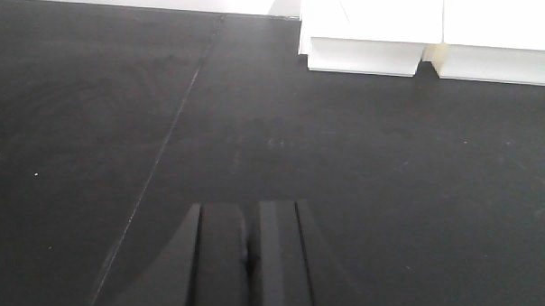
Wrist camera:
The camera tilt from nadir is 54 deg.
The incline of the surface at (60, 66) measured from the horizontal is 0 deg.
